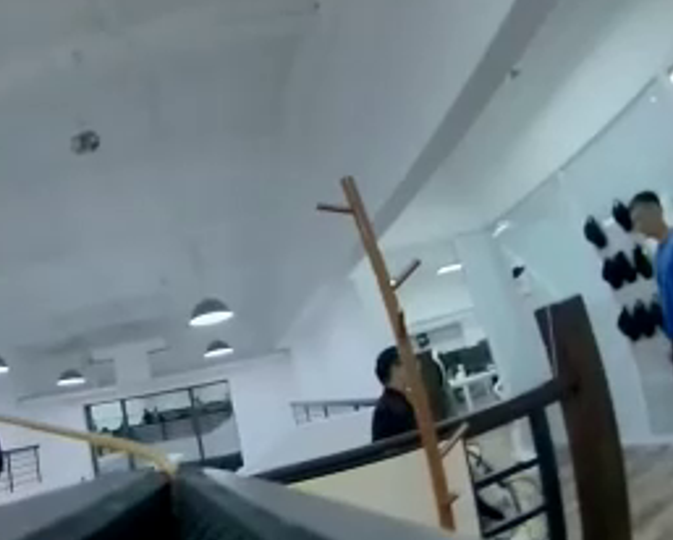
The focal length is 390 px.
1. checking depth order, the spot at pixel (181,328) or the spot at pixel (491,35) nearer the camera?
The spot at pixel (491,35)
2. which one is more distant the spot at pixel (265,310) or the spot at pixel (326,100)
The spot at pixel (265,310)
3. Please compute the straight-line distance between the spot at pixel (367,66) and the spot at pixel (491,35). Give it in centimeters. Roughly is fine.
100 cm
